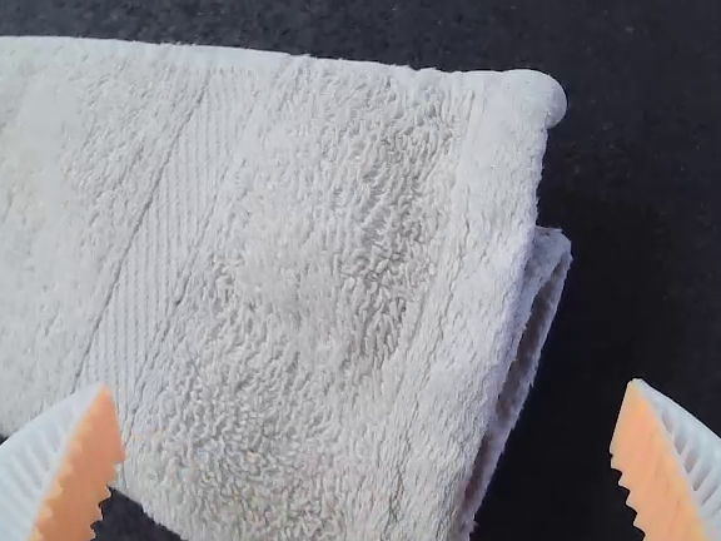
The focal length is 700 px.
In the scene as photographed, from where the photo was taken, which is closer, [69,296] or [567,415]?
[567,415]

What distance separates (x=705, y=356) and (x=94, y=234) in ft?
0.520

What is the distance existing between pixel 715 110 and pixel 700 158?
1.5cm

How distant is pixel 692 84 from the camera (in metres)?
0.149

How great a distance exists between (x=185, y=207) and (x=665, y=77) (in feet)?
0.418

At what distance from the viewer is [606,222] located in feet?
0.489

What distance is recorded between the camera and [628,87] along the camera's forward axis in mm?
154

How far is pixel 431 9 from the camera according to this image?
0.570 feet

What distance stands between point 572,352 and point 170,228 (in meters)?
0.103

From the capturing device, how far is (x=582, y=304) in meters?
0.146

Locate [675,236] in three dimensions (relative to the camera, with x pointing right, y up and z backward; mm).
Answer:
(72, 8, -143)

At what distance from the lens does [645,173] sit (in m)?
0.149

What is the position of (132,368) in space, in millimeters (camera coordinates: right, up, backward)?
(-58, -24, -165)

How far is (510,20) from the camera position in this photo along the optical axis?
0.547ft

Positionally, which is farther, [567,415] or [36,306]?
[36,306]

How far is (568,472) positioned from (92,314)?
126mm

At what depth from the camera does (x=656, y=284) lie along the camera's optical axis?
0.142 m

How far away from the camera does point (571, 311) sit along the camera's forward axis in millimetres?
147

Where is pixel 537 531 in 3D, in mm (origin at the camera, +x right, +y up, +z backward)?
(39, -57, -138)
